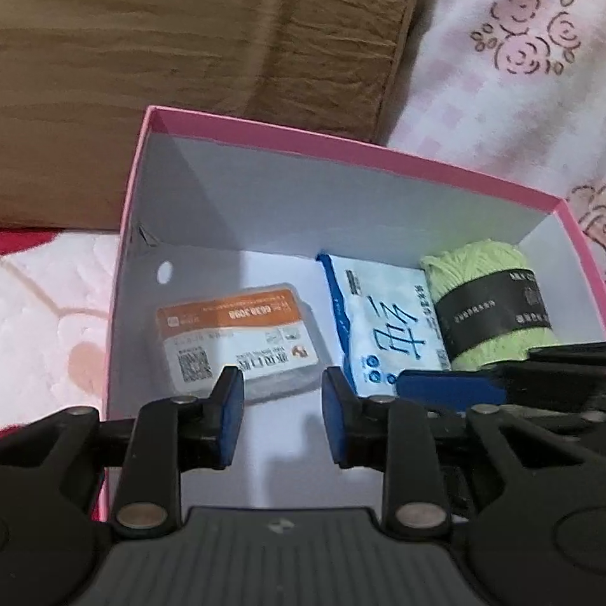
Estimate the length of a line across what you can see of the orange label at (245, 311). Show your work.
True span ~ 7.9 cm
Edge pixels: (157, 324), (297, 304)
Span in pixels = sqrt((297 - 157)**2 + (324 - 304)**2) = 141 px
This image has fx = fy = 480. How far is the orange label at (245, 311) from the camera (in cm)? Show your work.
Distance from the camera = focal length * true span / span in pixels = 480 * 7.9 / 141 = 26.9 cm
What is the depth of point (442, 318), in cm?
30.0
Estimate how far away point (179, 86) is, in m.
0.238
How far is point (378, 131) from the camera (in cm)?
30.9
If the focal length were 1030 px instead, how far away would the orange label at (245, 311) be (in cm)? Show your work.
Distance from the camera = focal length * true span / span in pixels = 1030 * 7.9 / 141 = 57.7 cm
